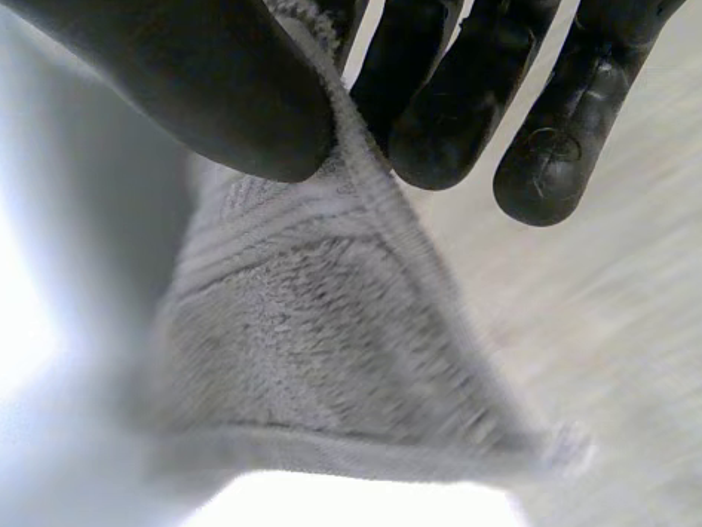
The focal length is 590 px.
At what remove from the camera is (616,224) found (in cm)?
51.5

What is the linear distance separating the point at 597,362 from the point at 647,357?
0.138ft

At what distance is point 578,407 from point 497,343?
0.090 m

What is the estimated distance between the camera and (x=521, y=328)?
0.559 metres

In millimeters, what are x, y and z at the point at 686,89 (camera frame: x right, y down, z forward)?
(287, -148, 485)

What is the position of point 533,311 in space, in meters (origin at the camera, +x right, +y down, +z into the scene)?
(0.172, 0.044, 0.553)

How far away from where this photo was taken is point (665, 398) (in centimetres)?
49.8

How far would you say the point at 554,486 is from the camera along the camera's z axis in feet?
1.791

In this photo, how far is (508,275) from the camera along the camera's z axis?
22.25 inches

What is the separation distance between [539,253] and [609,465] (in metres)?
0.196

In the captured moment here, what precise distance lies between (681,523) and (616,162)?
309 millimetres

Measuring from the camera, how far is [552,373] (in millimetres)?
545

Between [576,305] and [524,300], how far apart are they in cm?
4.7

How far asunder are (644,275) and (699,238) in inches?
2.08

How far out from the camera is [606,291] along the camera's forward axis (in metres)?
0.520

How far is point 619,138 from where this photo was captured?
51.3 cm

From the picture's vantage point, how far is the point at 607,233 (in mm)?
519

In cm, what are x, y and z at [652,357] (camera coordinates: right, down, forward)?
(25.9, 8.0, 50.2)
